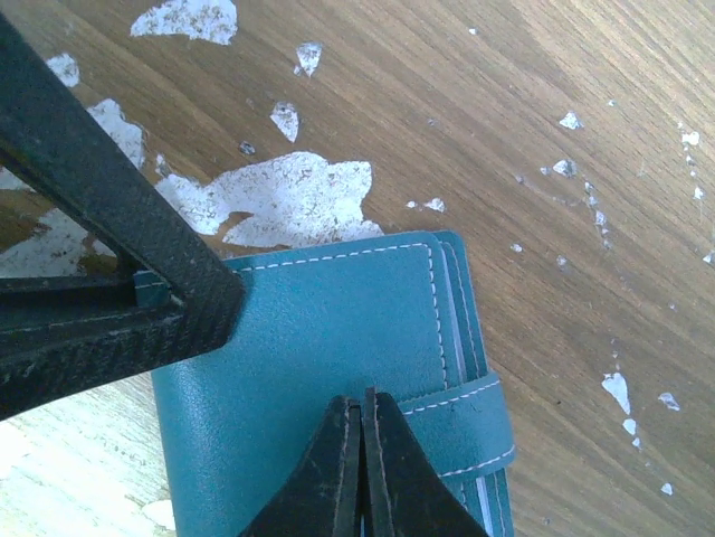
Tell me the distance between the camera and the strap at (470, 408).
Answer: 10.2 cm.
Tell me the distance between the camera and the surface at (535, 124).
Answer: 13.2 cm.
Tell me the distance between the camera and the surface at (284, 56).
Answer: 11.9 cm.
Tell me the distance between the camera and the surface at (382, 73).
Answer: 12.4 cm.
Tell me the distance between the camera and the surface at (573, 439).
Answer: 12.9 cm.
Tell me the distance between the camera and the surface at (136, 92).
Answer: 11.1 cm.
Now find how far the surface at (284, 56) is from the strap at (470, 408).
Answer: 10.3 cm.
